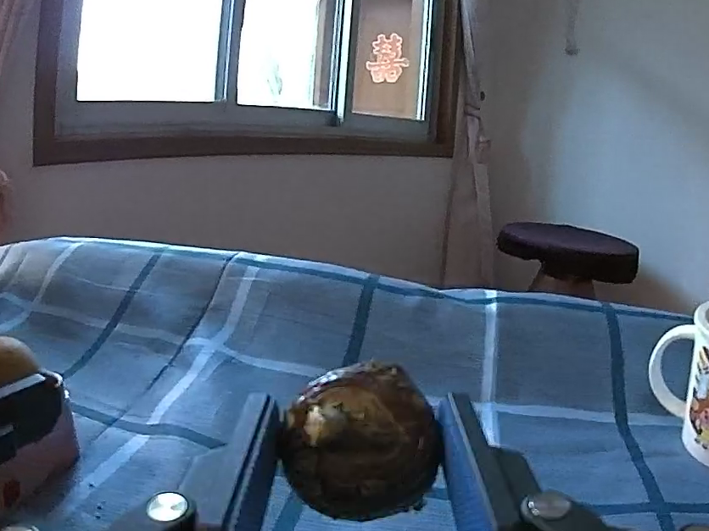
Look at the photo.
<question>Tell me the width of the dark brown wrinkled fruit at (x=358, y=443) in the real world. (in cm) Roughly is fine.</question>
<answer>4 centimeters</answer>
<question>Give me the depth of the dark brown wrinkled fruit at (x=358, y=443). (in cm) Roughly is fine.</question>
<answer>11 centimeters</answer>
